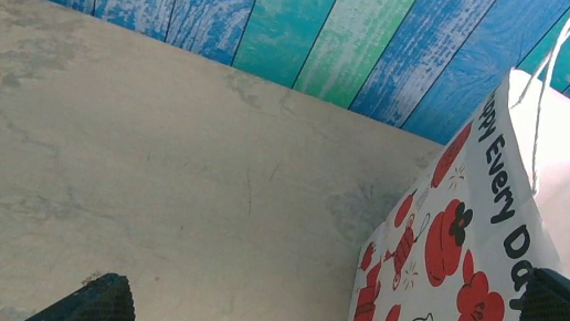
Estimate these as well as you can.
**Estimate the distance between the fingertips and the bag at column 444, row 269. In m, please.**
About 0.196 m

